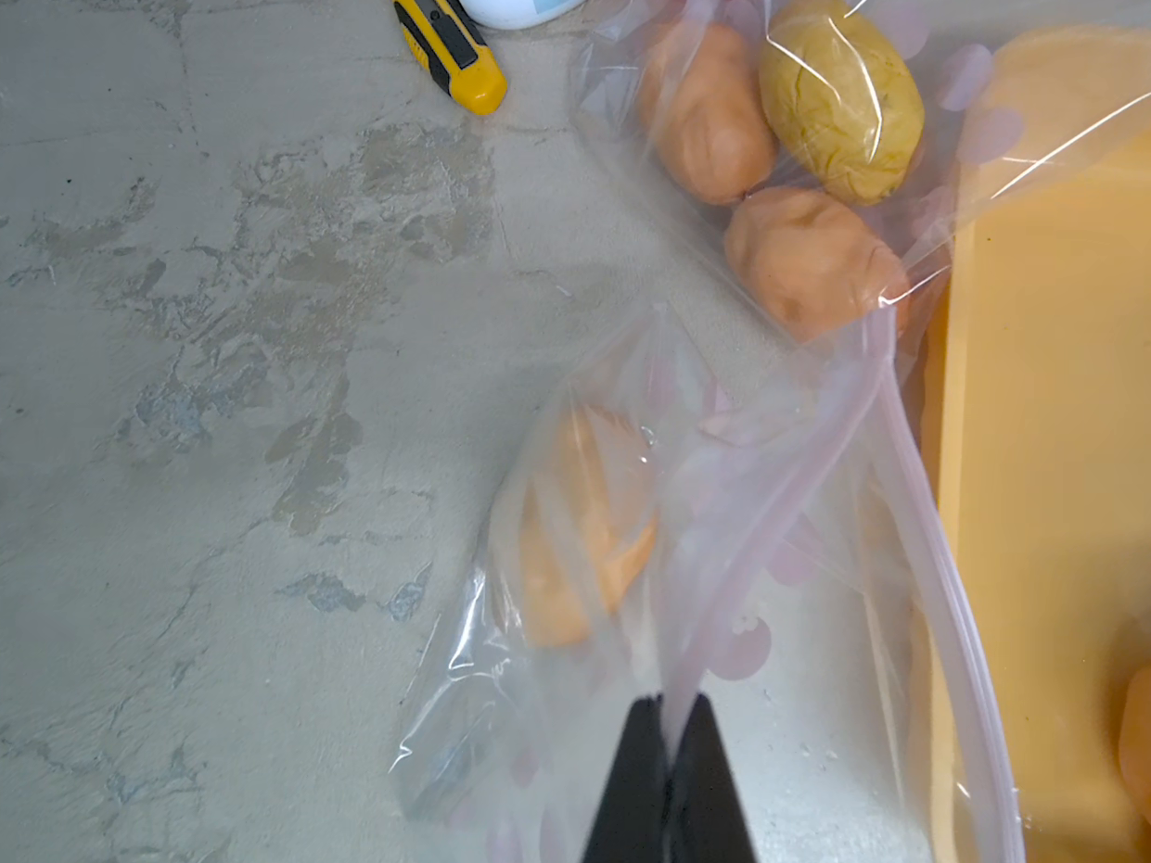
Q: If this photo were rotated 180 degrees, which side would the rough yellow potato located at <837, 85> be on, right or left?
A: left
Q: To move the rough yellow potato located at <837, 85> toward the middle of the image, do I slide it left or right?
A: left
